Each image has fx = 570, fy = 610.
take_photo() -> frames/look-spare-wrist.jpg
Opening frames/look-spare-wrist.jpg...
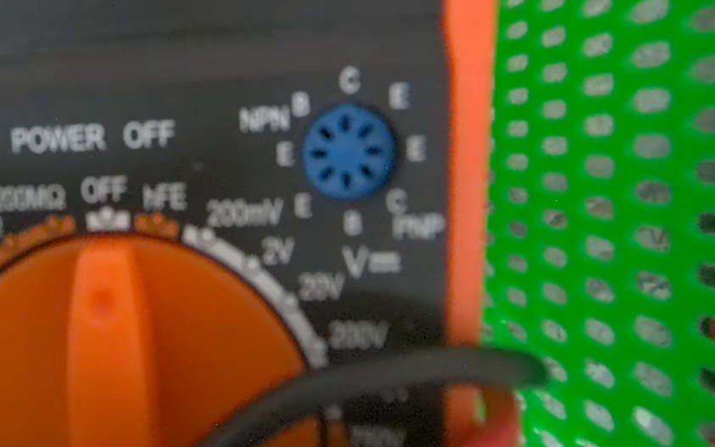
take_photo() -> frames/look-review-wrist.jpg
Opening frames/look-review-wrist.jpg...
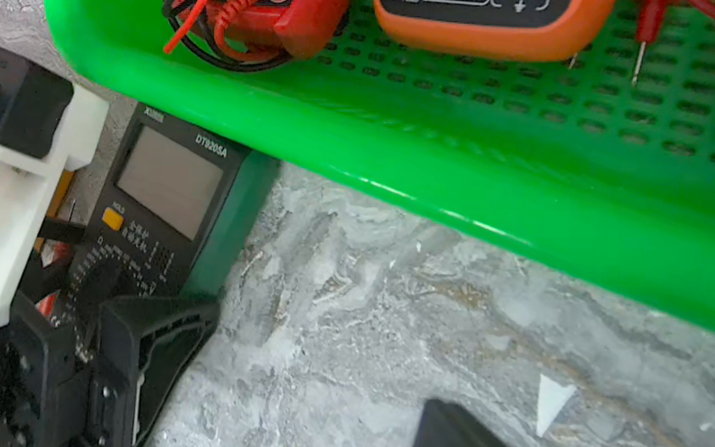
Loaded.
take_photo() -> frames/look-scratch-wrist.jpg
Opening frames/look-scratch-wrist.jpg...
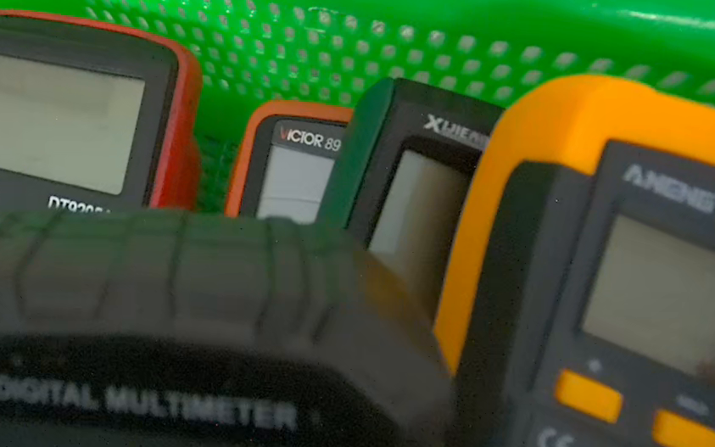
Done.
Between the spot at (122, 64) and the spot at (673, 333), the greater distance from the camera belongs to the spot at (122, 64).
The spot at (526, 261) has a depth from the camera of 121 mm.
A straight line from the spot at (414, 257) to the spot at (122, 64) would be 96 mm long.
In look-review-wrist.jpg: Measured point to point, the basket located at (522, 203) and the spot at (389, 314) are 120 mm apart.
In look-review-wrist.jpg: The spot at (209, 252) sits 262 mm from the camera.
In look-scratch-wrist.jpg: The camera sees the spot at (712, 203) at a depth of 126 mm.
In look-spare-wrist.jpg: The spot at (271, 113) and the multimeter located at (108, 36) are 19 mm apart.
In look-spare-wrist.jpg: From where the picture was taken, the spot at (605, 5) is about 139 mm away.
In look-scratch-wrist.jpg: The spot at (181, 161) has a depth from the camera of 171 mm.
